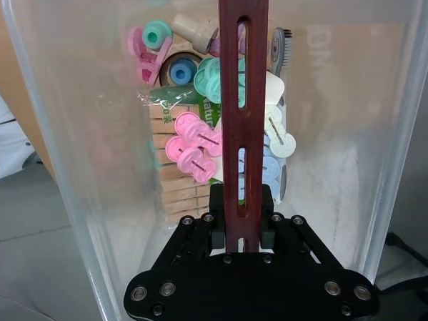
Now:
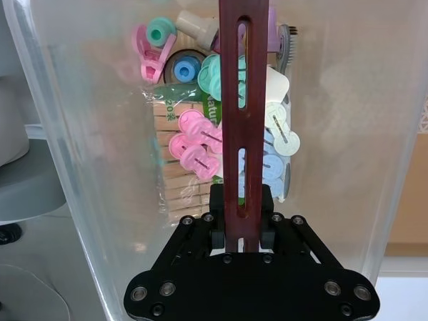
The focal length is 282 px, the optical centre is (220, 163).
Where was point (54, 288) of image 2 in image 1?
[42, 312]
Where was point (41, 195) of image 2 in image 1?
out of view
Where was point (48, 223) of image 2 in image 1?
[14, 247]
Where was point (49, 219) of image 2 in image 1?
[14, 242]
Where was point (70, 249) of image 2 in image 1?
[46, 267]
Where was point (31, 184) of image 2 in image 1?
out of view
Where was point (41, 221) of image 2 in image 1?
[7, 247]
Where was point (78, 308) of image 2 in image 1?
out of view
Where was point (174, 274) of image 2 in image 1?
on the gripper
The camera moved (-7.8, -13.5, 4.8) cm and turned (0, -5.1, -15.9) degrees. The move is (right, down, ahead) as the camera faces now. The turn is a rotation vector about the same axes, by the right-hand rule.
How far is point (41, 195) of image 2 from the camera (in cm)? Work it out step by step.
In image 1: out of view, so can't triangulate
Depth by eye ~ 38.4 cm
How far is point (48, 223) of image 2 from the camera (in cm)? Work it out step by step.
In image 1: (14, 247)
Lens distortion: small
With the camera's turn undone = (14, 247) rotated by (0, 5.1, 15.9) degrees = (36, 189)
Parallax in y = 189 - 223 = -34 px
Pixels from centre = 189 - 163 = 26 px
Depth = (focal length * move down - pixels from centre * move ahead) / parallax = (282 * (-13.5) - 26 * 4.8) / (-34) = (-3807 - 124.8) / (-34) = -3931.8 / (-34) = 115.6 cm
